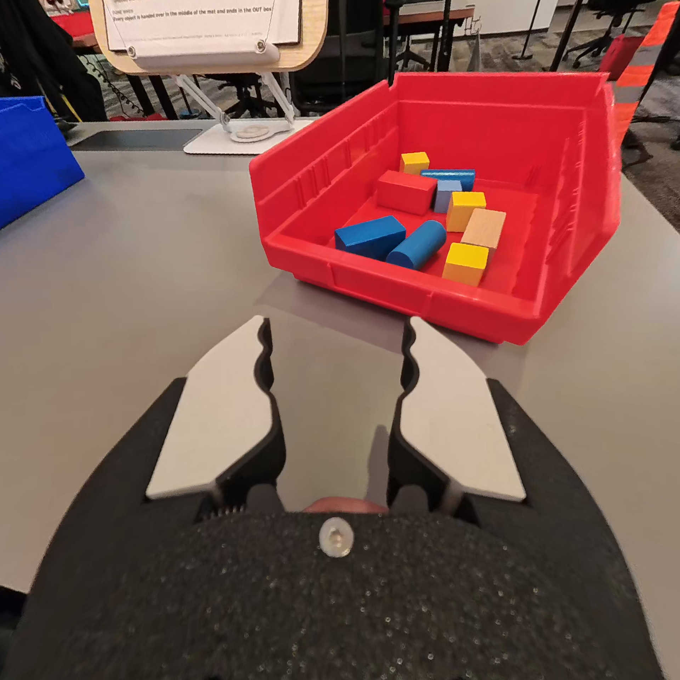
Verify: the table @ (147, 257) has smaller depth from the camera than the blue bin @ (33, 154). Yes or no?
yes
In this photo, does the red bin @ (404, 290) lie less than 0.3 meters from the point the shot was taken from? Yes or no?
yes
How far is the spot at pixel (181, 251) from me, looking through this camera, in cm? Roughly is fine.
It's roughly 32 centimeters from the lens.
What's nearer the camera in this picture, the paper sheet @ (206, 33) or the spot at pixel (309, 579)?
The spot at pixel (309, 579).
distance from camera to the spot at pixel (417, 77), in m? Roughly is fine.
0.33 meters or so.
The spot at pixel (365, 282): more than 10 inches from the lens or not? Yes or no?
no
